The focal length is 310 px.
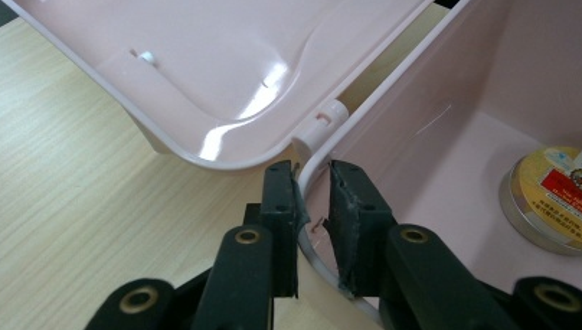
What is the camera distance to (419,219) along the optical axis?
0.217 m

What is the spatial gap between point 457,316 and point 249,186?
19.4 centimetres

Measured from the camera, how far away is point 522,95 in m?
0.229

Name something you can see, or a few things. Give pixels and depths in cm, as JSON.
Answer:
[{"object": "hinge", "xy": [323, 121], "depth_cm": 9.9}, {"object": "round yellow tin", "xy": [553, 198], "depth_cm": 19.7}]

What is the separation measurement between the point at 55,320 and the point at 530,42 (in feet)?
1.144

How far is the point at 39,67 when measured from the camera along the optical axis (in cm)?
29.6

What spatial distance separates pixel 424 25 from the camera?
31.6 cm

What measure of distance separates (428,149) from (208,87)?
17.1 cm

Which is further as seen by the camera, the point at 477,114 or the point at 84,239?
the point at 477,114

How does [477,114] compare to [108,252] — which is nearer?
[108,252]

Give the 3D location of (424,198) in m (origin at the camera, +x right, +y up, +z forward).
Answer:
(0.095, -0.024, 0.225)

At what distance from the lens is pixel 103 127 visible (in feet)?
0.854

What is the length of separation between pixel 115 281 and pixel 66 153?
11.9cm

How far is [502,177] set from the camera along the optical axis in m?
0.231

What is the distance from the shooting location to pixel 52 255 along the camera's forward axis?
209mm

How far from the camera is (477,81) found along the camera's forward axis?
241mm

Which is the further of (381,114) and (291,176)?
(381,114)

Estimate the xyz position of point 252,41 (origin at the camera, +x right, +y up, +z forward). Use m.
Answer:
(-0.023, 0.074, 0.186)
